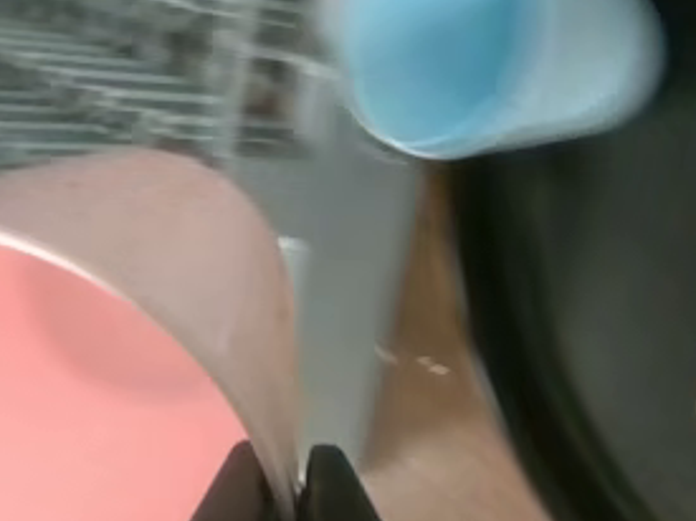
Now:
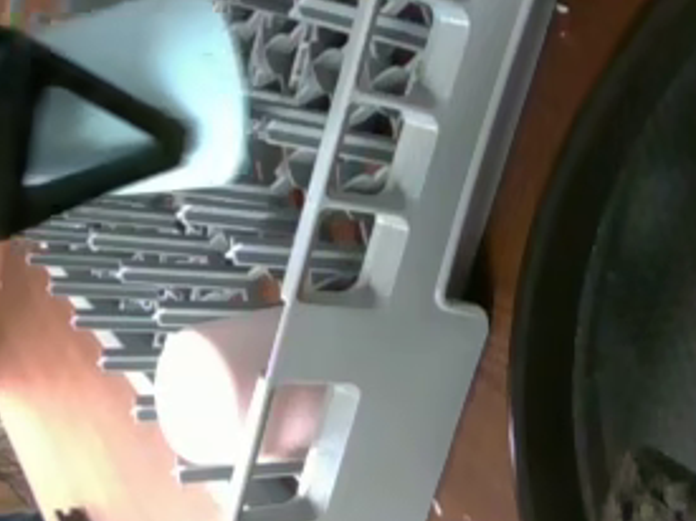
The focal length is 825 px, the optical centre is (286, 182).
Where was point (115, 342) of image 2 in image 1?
hidden
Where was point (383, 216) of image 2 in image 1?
[309, 67]
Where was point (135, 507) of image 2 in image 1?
hidden
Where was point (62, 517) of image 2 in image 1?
hidden
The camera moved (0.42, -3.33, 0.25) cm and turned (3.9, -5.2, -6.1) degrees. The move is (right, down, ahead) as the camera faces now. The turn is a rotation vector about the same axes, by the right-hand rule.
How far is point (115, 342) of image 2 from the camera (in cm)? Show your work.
Match in image 1: hidden, so can't triangulate
Estimated depth ≈ 59.9 cm
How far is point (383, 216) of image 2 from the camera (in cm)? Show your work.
Match in image 1: (309, 67)
Lens distortion: small
Corrected for the turn = (309, 67) rotated by (-3.9, 5.2, 6.1) degrees = (393, 130)
Shift in y = 130 - 216 = -86 px
Pixels from centre = 130 - 182 = -52 px
Depth = (focal length × move down - pixels from centre × move ahead) / shift = (825 × (-3.33) - (-52) × 0.25) / (-86) = (-2747.25 - (-13)) / (-86) = -2734.25 / (-86) = 31.8 cm
